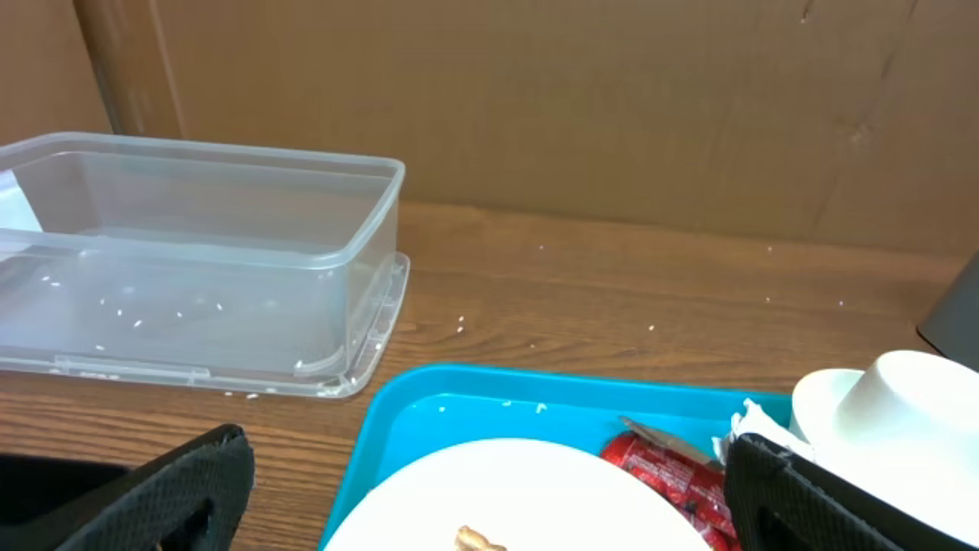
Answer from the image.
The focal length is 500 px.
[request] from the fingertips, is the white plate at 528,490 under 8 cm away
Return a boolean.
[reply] false
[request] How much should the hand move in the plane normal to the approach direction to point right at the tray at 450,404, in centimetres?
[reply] left 2.6 cm and down 14.9 cm
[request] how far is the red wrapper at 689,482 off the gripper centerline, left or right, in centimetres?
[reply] right 10.9 cm
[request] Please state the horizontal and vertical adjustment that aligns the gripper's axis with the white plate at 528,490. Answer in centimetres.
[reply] right 2.0 cm and down 14.4 cm
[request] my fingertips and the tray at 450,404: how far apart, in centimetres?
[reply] 24.1 cm
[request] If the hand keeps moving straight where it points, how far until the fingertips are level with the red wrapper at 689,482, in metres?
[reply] 0.123 m
